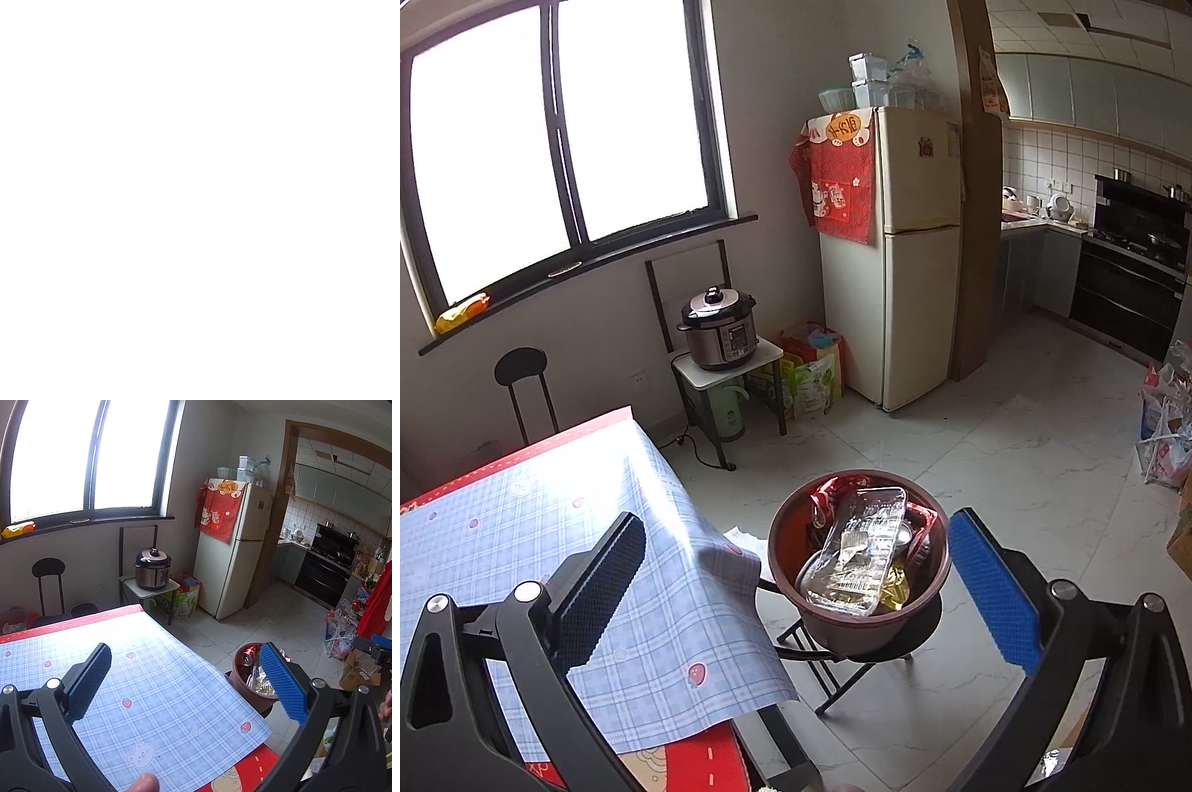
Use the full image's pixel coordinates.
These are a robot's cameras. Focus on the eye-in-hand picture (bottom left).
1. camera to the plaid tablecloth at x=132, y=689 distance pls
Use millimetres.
409 millimetres, roughly.
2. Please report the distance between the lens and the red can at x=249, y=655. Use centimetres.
It's 61 centimetres away.
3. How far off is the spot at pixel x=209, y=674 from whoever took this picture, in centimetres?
I'd say 46 centimetres.
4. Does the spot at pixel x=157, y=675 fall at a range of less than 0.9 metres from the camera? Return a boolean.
True
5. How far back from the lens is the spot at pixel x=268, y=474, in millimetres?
About 1343 millimetres.
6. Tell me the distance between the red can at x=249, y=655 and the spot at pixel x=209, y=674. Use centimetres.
roughly 21 centimetres
